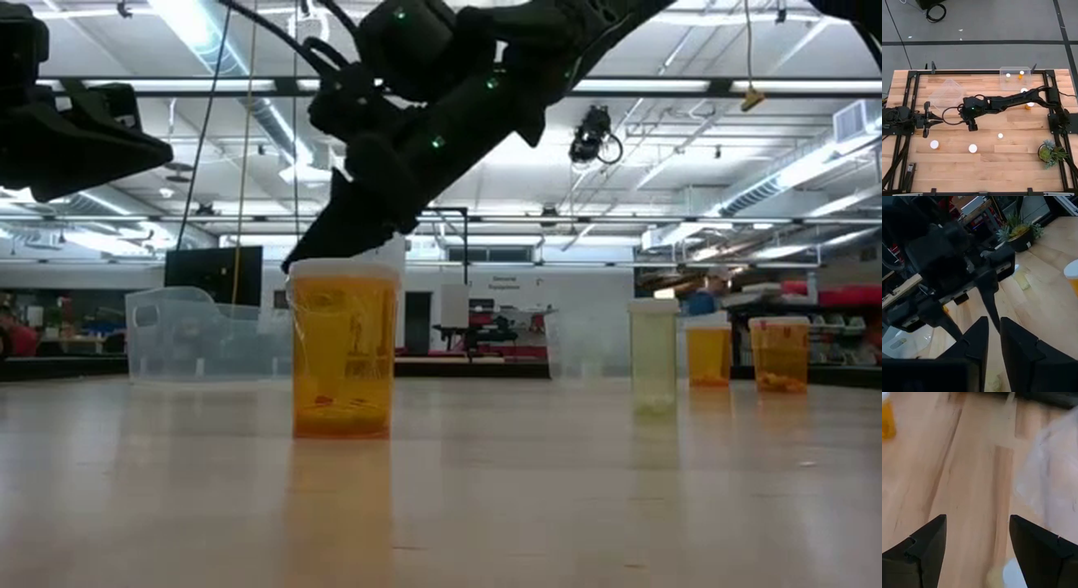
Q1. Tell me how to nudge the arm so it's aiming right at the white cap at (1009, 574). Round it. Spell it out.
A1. one inch right; four inches down

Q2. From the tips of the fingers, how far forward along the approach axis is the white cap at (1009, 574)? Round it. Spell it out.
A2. two inches

